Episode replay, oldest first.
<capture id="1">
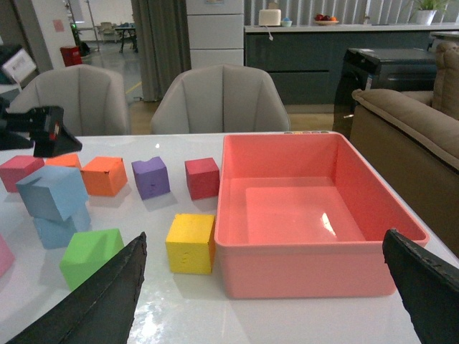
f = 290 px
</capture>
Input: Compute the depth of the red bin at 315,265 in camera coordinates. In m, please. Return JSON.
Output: {"result_m": 0.332}
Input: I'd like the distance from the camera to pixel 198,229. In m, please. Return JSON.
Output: {"result_m": 0.399}
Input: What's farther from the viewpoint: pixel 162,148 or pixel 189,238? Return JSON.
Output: {"result": "pixel 162,148"}
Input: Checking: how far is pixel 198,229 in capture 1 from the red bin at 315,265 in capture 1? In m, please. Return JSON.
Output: {"result_m": 0.161}
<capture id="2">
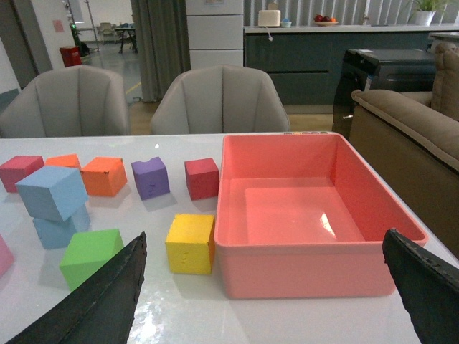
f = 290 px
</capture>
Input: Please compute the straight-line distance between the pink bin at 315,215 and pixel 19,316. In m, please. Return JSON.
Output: {"result_m": 0.468}
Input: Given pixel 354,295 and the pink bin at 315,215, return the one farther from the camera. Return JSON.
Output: {"result": "pink bin at 315,215"}
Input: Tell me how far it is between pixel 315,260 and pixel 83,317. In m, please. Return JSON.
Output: {"result_m": 0.302}
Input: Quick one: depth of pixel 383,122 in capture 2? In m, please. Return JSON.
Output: {"result_m": 1.389}
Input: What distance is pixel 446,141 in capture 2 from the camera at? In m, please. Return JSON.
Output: {"result_m": 0.996}
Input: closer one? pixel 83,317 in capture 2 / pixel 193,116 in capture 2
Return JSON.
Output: {"result": "pixel 83,317 in capture 2"}
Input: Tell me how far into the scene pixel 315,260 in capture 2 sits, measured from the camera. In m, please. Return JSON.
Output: {"result_m": 0.329}
